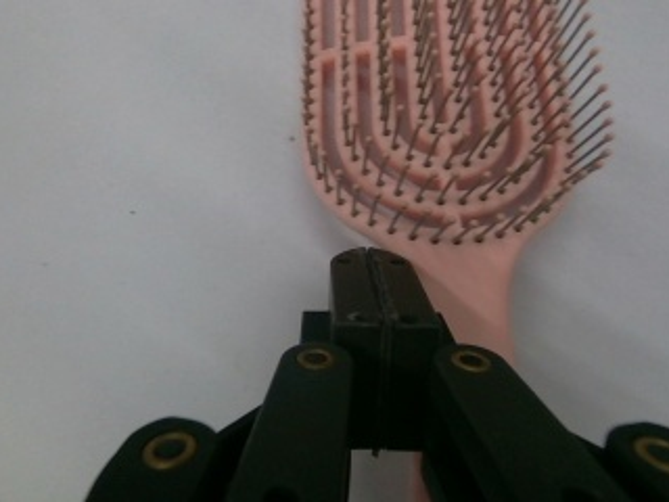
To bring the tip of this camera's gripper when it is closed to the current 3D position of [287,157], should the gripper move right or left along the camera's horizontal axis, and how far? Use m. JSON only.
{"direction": "left", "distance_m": 0.019}

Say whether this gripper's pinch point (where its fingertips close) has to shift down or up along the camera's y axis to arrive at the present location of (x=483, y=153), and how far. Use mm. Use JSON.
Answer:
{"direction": "up", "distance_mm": 30}

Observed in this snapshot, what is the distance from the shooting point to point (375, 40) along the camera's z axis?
0.12 metres

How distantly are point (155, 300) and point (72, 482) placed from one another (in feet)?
0.16

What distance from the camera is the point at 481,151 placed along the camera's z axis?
4.29 inches

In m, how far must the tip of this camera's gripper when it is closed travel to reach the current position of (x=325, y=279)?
0.01

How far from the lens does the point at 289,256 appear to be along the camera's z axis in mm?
121

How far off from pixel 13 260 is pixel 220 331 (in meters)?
0.06

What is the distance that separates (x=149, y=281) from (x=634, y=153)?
13.4cm

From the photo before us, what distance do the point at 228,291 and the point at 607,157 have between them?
10.6 centimetres

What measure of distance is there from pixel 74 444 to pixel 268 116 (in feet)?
0.33

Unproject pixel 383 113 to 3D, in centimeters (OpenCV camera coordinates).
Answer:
(1.2, -3.4, 11.4)

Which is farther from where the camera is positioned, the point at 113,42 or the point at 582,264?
the point at 113,42

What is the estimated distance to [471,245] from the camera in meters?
0.09

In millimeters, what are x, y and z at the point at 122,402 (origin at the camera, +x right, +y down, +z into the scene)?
(-55, 39, 115)

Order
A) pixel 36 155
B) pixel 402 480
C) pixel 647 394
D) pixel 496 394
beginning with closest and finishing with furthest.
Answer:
pixel 496 394, pixel 402 480, pixel 647 394, pixel 36 155

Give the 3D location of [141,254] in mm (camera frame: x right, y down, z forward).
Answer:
(-53, 1, 123)

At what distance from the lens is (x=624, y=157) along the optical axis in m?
0.12

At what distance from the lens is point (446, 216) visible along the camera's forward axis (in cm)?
10.3

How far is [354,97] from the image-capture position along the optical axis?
0.12 m

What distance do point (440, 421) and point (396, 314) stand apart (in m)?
0.02

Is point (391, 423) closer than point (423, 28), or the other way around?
point (391, 423)

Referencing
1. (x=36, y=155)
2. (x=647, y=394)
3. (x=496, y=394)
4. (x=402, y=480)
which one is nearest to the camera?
(x=496, y=394)

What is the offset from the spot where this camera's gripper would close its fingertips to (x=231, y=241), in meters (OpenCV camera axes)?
(-0.033, -0.009, 0.010)

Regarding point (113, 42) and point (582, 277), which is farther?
point (113, 42)

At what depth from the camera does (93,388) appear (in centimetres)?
11.6

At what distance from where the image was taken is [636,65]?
5.01 inches
